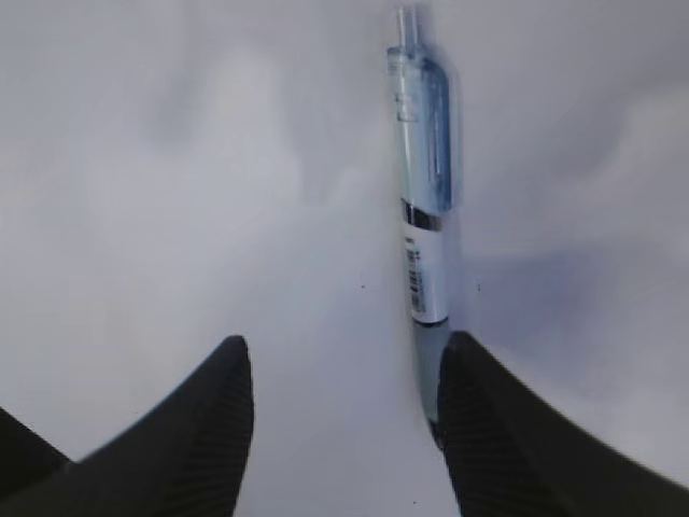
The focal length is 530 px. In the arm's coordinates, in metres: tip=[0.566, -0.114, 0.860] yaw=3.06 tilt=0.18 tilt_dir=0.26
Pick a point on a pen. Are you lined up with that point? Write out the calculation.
Pen: pixel (425, 231)
Going straight down, the gripper lands at: (367, 239)
Offset right in the image ≈ 0.017 m
Offset up in the image ≈ 0.008 m
Image right, in the arm's axes = (cos(yaw), sin(yaw)) = (cos(3.06), sin(3.06)) = (-0.997, 0.082)
Image up, in the arm's axes = (-sin(yaw), cos(yaw)) = (-0.082, -0.997)
Move = offset right * image right + offset up * image up = 0.017 * (-0.997, 0.082) + 0.008 * (-0.082, -0.997) = (-0.018, -0.007) m
New position = tip + move = (0.566, -0.114) + (-0.018, -0.007) = (0.548, -0.121) m
Distance to move = sqrt((-0.018)^2 + (-0.007)^2) = 0.019 m
Lined up (within 0.02 m)? 0.019 < 0.02, so yes
